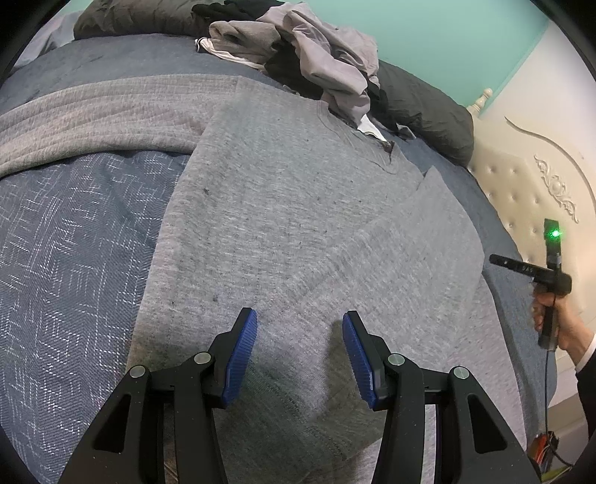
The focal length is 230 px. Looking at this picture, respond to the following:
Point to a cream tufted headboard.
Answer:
(529, 194)

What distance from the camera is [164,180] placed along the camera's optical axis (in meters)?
0.12

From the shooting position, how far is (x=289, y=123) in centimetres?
24.1

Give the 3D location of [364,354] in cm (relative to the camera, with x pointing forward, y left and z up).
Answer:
(8.0, -2.5, -3.9)

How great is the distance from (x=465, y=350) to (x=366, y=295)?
0.16 m

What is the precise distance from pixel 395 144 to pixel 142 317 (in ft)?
1.54

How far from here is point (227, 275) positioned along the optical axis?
109mm

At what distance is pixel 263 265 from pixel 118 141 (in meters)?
0.14

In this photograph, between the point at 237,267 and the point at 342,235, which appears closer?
the point at 237,267

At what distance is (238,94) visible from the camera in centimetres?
22.2

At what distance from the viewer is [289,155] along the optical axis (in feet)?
0.63

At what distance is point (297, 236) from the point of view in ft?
0.48

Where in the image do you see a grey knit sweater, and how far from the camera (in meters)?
[298,209], 0.160 meters

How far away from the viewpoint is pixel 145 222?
10.3 cm

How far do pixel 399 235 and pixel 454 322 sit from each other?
0.10 m

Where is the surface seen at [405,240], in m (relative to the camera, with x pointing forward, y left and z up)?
(0.209, -0.103, 0.013)

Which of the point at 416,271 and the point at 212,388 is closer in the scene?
the point at 212,388

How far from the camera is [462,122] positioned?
715 millimetres

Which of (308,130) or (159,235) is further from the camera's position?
(308,130)
